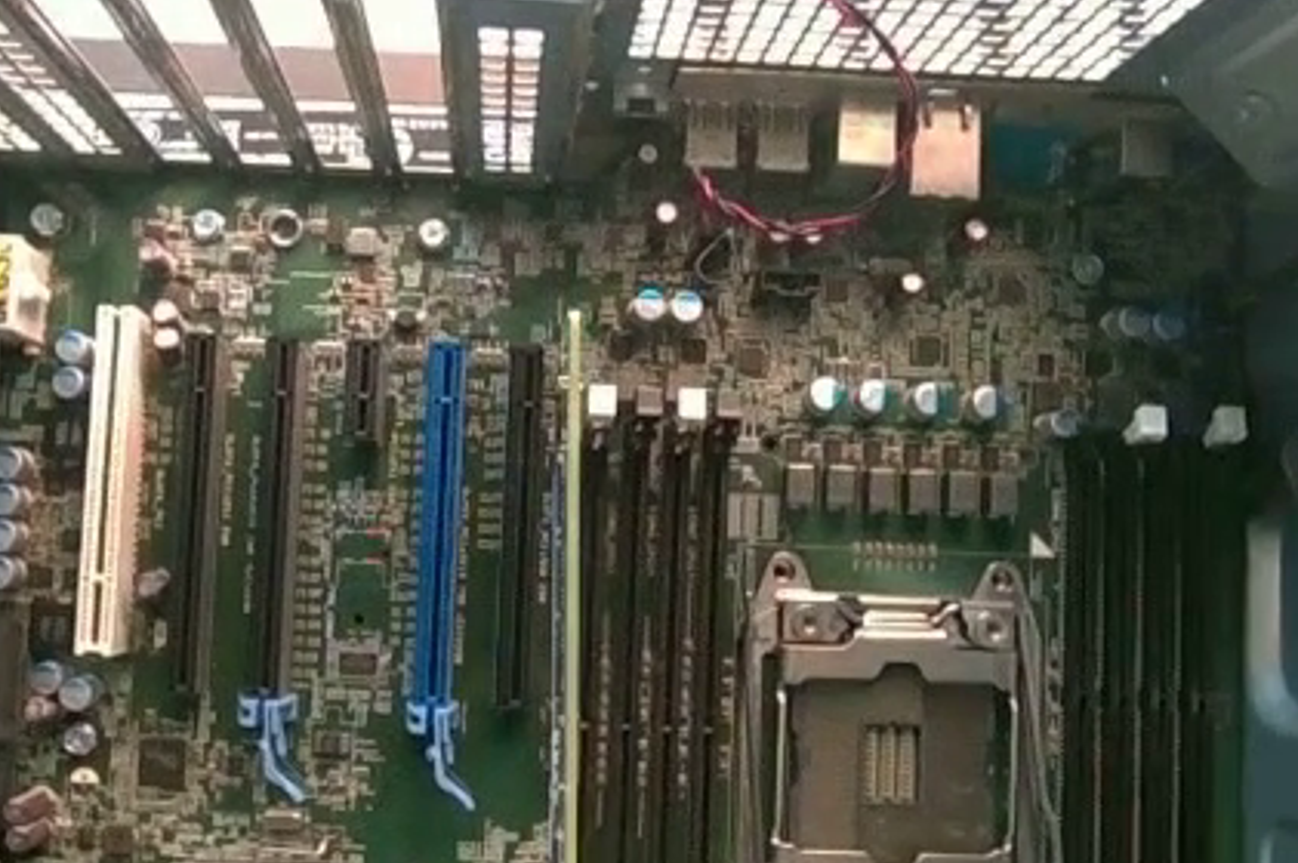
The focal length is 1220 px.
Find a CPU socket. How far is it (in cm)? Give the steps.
Pixel: (880, 765)
Opposite edges: (738, 762), (1037, 762)
Apparent span = 1037 - 738 = 299 px
Physical span ≈ 7.7 cm
Depth = focal length * physical span / apparent span = 1220 * 7.7 / 299 = 31.4 cm
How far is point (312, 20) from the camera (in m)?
0.226
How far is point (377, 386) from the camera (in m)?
0.304
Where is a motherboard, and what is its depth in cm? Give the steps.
Pixel: (615, 442)
Opposite edges: (38, 654), (1235, 649)
Apparent span = sqrt((1235 - 38)^2 + (654 - 649)^2) = 1197 px
Physical span ≈ 30.6 cm
Depth = focal length * physical span / apparent span = 1220 * 30.6 / 1197 = 31.2 cm
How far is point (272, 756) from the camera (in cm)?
29.1
